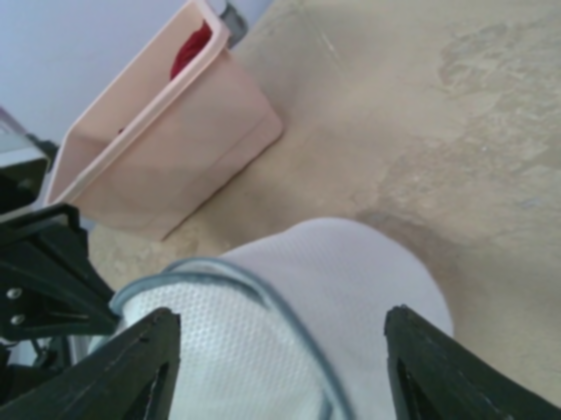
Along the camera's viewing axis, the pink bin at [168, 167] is 0.394 metres out.
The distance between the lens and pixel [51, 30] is 0.547 metres.
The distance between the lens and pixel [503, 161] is 0.253 metres.
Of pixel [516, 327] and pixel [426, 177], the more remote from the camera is pixel [426, 177].
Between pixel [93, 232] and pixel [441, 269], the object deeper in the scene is pixel [93, 232].
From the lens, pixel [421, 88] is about 0.336 metres away.
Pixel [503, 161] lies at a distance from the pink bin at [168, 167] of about 0.328 metres.
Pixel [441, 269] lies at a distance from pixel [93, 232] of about 0.622 metres.
